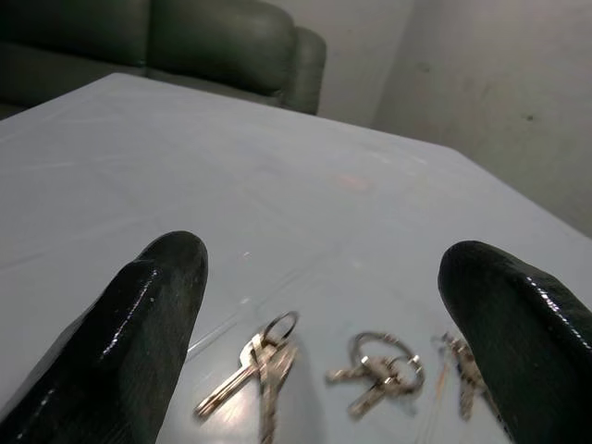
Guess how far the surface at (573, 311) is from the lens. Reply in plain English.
The camera is 6.5 cm from the surface at (573, 311).
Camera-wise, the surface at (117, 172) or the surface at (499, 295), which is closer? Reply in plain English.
The surface at (499, 295), I think.
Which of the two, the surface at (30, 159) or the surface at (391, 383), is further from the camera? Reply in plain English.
The surface at (30, 159) is the farther one.
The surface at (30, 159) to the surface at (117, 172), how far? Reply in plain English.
Just about 6.8 cm.
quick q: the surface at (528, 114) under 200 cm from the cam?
Yes
